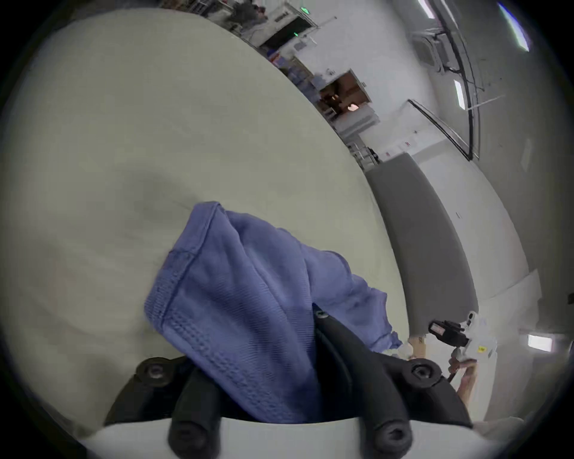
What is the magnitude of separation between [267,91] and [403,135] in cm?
902.1

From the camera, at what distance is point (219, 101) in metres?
0.215

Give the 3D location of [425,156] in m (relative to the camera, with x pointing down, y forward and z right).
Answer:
(-3.372, 5.596, 6.326)

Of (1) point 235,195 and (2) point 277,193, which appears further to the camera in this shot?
(2) point 277,193

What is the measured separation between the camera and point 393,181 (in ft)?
4.102

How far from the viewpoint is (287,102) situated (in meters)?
0.498

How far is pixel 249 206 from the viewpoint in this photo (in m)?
0.189

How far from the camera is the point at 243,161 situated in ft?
0.688

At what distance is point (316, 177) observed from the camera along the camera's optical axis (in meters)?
0.392

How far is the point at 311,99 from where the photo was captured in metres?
4.708

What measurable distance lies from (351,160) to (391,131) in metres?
7.769

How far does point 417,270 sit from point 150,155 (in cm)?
129.7

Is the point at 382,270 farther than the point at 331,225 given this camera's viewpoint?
Yes

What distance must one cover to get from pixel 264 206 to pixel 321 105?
7.974 metres

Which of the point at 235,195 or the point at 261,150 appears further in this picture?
the point at 261,150

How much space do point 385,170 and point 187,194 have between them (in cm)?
165.7

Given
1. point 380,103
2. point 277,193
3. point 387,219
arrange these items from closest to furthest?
point 277,193, point 387,219, point 380,103

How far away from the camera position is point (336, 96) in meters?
5.488

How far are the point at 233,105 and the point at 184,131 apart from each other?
0.148 m

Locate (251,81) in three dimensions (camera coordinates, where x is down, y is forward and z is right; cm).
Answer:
(-42.4, 35.6, -10.2)

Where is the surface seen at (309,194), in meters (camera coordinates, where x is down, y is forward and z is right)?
(-0.068, 0.324, 0.044)

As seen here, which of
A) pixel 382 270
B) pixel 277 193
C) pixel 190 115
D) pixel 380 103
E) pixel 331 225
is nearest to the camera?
pixel 190 115

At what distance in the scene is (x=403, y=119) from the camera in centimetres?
543.2
